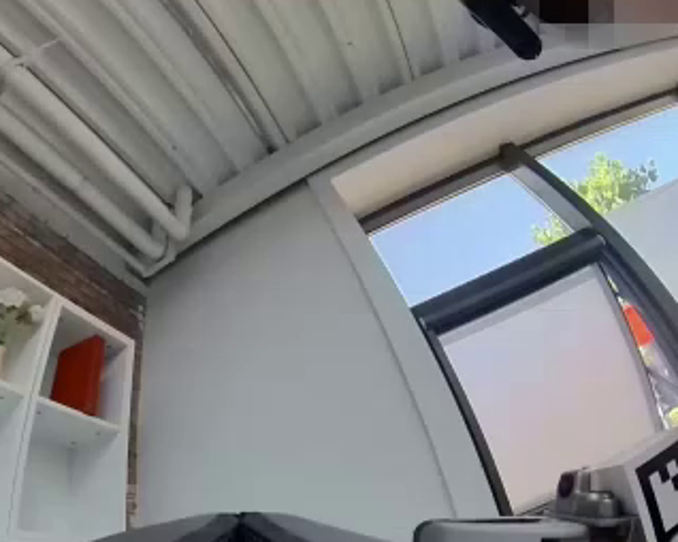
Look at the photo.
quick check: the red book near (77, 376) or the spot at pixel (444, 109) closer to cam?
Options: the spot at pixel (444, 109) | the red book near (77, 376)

the red book near (77, 376)

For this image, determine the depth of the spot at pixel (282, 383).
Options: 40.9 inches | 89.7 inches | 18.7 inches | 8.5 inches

40.9 inches

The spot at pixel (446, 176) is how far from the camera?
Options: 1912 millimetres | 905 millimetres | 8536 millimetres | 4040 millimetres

1912 millimetres

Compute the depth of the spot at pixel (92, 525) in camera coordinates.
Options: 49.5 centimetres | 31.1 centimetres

49.5 centimetres

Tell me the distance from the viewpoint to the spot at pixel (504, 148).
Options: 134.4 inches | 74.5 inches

74.5 inches

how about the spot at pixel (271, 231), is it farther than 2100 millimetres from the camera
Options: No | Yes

No

